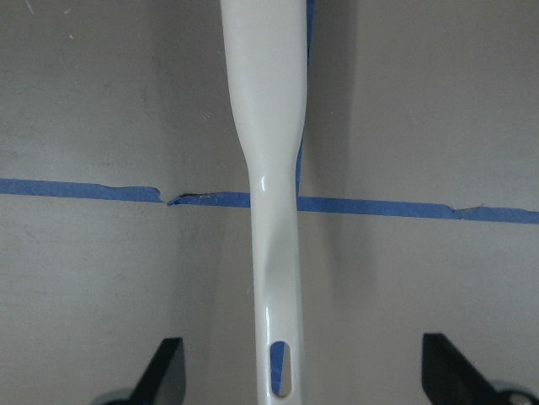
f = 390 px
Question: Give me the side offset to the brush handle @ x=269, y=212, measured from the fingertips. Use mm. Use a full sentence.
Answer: The TCP must translate sideways to align with the brush handle @ x=269, y=212, by 13 mm to the left.

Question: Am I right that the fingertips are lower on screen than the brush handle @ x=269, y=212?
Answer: Yes.

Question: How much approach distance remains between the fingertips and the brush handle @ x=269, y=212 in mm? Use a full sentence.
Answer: The gripper's remaining advance to be level with the brush handle @ x=269, y=212 is 33 mm.

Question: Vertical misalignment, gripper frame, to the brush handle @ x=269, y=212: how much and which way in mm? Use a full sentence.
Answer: In the wrist camera image, the vertical offset of the brush handle @ x=269, y=212 from the gripper's pointing line is 51 mm up.

